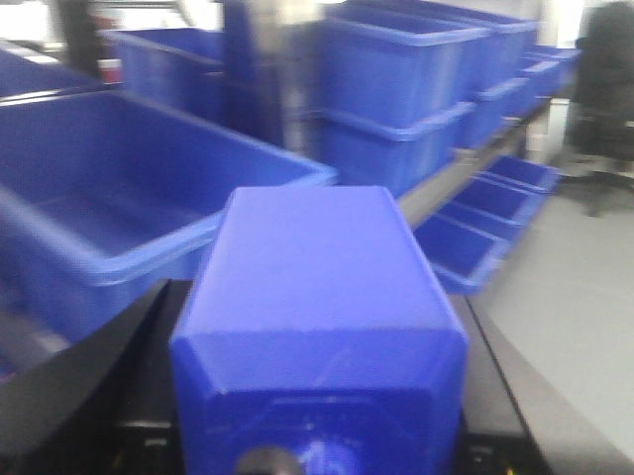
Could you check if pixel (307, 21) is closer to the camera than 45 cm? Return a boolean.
false
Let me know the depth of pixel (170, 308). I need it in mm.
~108 mm
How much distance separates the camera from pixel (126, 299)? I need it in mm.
~421 mm
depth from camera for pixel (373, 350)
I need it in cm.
~7.2 cm
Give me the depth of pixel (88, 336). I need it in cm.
~9.8 cm
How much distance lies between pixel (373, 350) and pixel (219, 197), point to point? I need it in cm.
~70.0 cm
